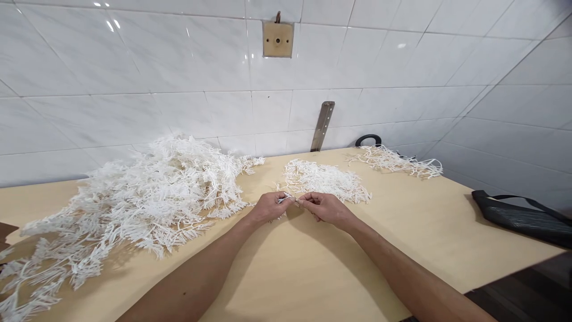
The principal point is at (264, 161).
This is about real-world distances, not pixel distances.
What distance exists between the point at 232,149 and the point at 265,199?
1.157ft

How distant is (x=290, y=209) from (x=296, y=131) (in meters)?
0.428

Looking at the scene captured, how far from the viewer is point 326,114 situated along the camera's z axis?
1.935 feet

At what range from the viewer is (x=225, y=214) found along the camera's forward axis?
385 millimetres

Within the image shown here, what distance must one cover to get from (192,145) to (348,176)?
56.1 centimetres

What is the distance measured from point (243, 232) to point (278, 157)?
16.92 inches

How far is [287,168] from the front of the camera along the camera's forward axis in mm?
573

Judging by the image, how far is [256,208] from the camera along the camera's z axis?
0.338m

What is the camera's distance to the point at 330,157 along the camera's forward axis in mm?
662

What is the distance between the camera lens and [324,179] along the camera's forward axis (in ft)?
1.572

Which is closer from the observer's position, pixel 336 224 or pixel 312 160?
pixel 336 224

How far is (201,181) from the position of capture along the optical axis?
0.431 metres

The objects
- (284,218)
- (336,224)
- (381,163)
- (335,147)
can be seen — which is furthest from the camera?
(335,147)

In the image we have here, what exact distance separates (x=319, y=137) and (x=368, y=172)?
0.902ft

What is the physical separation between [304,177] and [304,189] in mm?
72

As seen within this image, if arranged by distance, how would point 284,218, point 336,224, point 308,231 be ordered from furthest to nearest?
point 284,218 > point 308,231 > point 336,224

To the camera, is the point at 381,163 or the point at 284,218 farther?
the point at 381,163

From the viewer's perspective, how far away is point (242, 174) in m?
0.549

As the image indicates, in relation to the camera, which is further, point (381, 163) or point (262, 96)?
point (381, 163)

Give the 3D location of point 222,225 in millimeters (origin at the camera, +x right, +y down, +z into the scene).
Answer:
(-107, 218, 364)

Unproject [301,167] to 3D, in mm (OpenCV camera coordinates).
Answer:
(153, 33, 570)

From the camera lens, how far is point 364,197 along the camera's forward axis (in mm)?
440

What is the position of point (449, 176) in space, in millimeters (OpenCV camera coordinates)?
(1711, 177, 1303)
